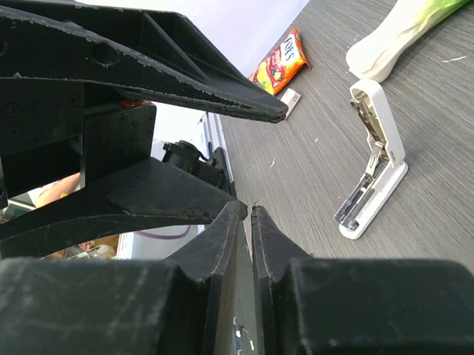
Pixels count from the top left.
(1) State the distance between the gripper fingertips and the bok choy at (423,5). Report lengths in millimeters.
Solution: 352
